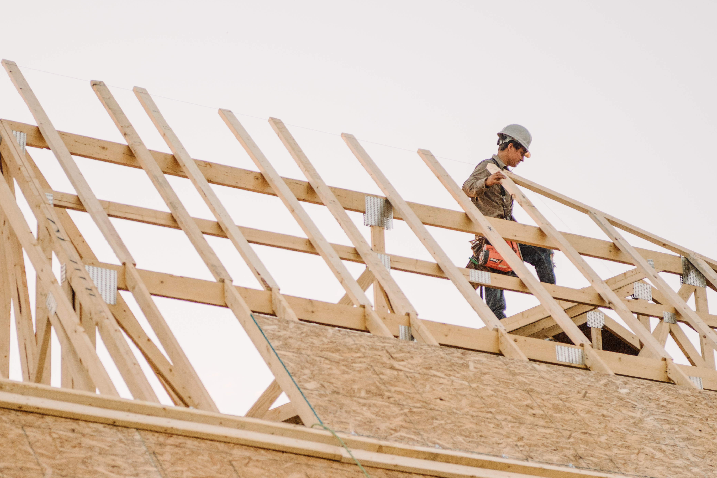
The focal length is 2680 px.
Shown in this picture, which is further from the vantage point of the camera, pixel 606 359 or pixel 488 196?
pixel 488 196

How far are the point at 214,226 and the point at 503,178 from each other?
5.89m

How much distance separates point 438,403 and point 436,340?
2646 millimetres

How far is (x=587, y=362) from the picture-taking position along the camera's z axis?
2251 cm

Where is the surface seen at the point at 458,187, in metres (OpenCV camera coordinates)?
(0.96, -0.50, 25.74)

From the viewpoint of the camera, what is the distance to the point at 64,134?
22.2 m

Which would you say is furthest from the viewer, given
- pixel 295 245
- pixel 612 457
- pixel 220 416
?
pixel 295 245

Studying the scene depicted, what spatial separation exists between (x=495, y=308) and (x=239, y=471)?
1176 cm

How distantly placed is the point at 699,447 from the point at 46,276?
5492mm

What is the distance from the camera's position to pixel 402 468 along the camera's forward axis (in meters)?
17.3

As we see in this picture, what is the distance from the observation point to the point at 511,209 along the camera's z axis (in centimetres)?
2858

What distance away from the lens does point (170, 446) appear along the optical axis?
52.1 feet

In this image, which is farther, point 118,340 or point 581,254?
point 581,254

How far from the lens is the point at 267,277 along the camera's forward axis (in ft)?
67.4

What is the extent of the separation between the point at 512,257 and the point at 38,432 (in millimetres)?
9749

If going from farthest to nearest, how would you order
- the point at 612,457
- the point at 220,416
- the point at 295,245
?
1. the point at 295,245
2. the point at 612,457
3. the point at 220,416

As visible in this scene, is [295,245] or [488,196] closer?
[295,245]

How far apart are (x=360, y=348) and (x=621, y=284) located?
25.6 ft

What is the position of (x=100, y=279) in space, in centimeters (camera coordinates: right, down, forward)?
(-182, 29, 1883)

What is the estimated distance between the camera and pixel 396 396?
18789mm

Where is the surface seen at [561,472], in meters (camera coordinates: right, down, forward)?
(1.39, 1.61, 18.37)

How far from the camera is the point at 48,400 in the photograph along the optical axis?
15.6 metres

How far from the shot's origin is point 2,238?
21112 mm
